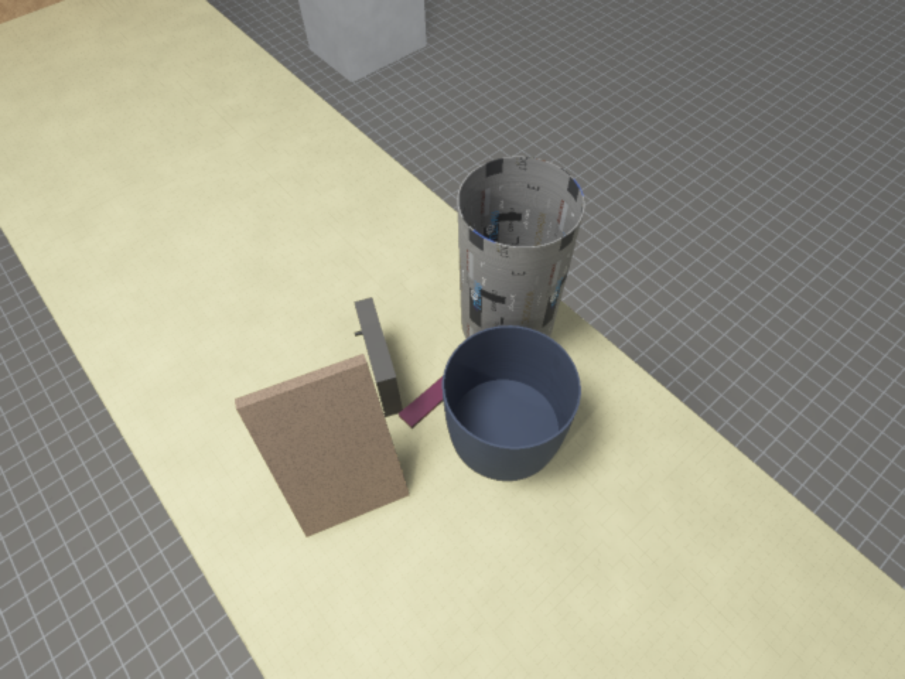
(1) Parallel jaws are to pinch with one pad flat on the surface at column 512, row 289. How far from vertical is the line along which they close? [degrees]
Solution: 89
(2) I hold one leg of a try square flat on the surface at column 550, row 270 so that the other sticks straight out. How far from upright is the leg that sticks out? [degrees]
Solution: 89
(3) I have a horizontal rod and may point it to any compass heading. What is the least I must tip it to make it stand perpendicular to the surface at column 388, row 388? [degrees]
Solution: 0
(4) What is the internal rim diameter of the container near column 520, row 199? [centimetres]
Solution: 12.0
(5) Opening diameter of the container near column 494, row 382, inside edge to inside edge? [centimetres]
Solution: 13.3
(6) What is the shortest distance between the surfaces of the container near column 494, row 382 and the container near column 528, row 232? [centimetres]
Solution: 1.7
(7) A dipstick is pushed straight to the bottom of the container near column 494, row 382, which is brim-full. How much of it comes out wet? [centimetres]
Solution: 10.7
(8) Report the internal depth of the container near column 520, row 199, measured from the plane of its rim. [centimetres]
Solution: 21.0
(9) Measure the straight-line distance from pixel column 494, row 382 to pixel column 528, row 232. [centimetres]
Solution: 18.1
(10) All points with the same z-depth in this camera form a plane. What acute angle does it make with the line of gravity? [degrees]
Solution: 58
